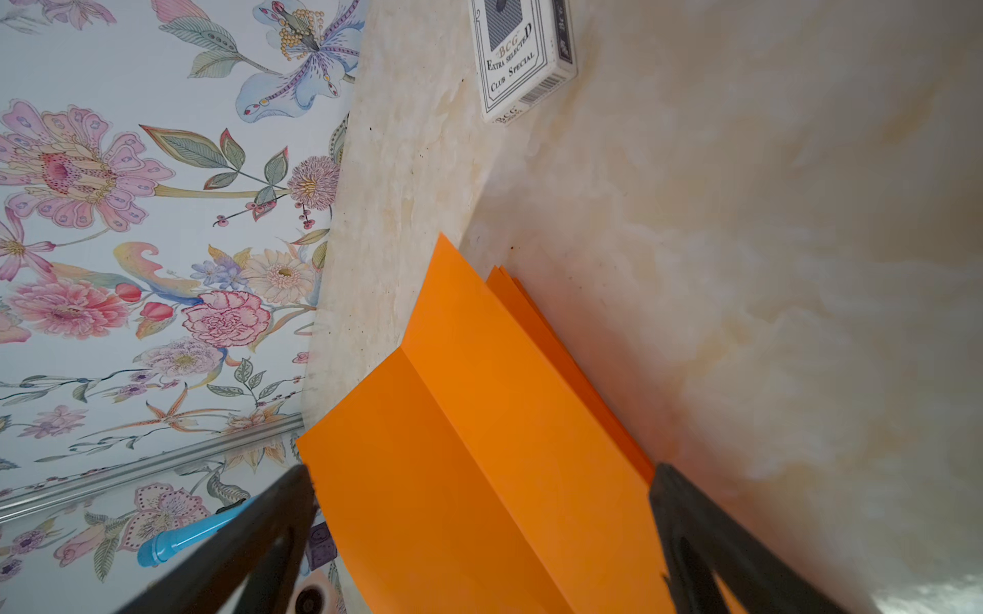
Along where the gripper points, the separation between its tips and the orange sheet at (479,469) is 8 centimetres.
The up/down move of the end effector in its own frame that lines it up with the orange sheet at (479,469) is 10 centimetres down.
